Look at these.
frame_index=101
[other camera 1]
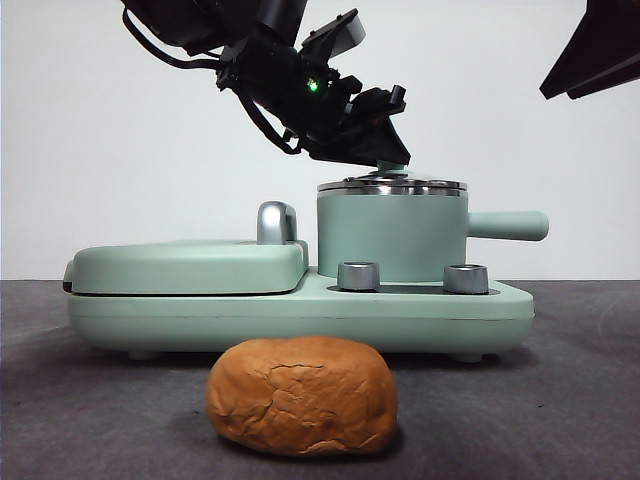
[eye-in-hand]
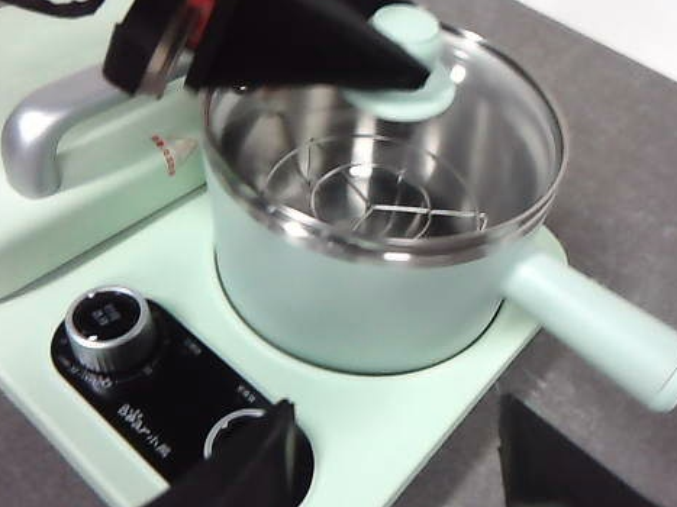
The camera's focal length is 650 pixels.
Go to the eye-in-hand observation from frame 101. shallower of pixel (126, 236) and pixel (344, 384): Pixel (344, 384)
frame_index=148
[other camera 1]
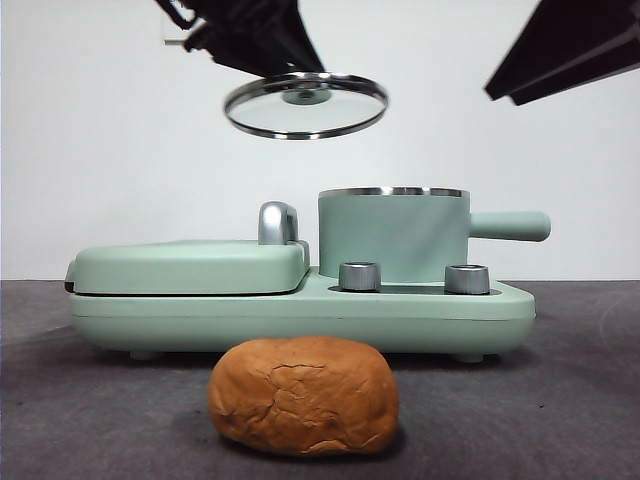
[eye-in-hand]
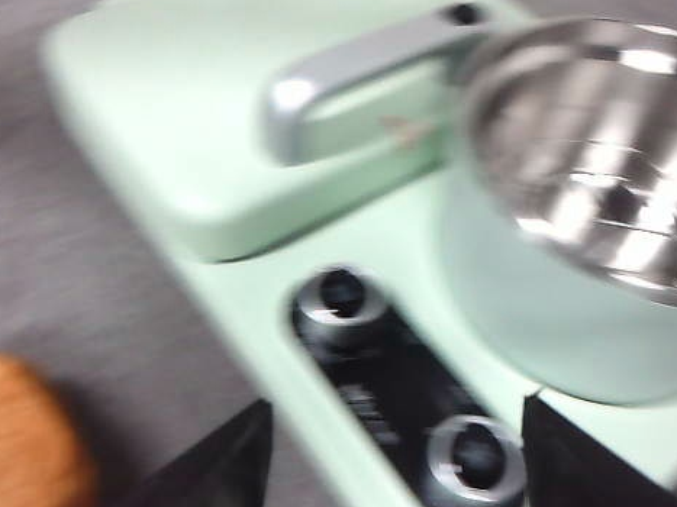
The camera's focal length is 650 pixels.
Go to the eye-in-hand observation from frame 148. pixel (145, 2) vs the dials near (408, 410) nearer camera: The dials near (408, 410)
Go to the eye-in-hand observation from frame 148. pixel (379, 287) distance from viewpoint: 0.279 m
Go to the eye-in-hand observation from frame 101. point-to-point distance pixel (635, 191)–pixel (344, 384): 0.309 m
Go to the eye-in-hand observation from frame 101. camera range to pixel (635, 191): 0.480 m
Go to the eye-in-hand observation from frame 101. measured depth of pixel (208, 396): 0.284 m
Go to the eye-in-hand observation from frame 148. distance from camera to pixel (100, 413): 0.320 m
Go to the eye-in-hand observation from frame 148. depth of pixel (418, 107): 0.328 m
